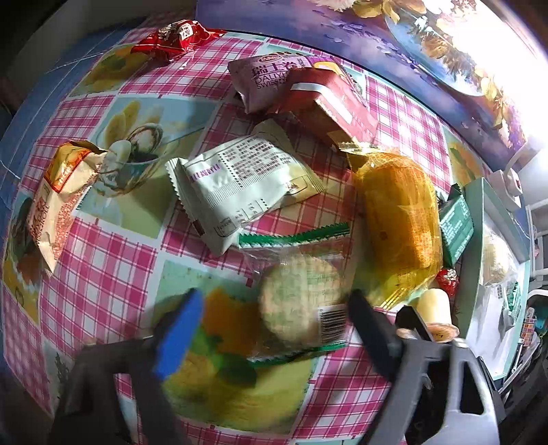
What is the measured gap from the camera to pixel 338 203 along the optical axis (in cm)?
14.2

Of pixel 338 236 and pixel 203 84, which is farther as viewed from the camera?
pixel 203 84

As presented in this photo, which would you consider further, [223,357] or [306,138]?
[306,138]

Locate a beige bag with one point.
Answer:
[58, 195]

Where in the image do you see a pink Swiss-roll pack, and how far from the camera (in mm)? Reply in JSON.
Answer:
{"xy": [264, 79], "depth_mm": 118}

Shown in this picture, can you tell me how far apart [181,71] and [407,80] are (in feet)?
0.872

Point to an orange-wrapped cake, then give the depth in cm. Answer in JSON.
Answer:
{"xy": [401, 212], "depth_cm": 10.3}

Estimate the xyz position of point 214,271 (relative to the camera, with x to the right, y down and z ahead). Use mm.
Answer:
(-36, 22, 124)

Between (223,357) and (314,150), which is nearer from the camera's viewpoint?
(223,357)

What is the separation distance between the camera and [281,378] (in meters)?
0.117

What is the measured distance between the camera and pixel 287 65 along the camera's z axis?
118mm

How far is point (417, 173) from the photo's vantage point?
0.101 m

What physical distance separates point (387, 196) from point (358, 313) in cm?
6.9

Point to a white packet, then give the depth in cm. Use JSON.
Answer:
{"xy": [236, 185], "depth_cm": 11.5}

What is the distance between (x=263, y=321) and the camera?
10.5cm

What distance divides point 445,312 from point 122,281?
0.233 m

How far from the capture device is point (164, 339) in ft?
0.219

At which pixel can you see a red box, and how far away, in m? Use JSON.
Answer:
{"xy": [329, 96], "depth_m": 0.103}

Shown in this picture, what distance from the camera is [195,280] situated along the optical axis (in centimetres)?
12.1

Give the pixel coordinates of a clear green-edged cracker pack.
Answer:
[301, 298]

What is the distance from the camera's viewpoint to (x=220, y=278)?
0.405 ft

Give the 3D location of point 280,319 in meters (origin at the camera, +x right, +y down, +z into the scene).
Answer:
(0.004, 0.044, 0.105)

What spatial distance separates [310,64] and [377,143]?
8.9 centimetres
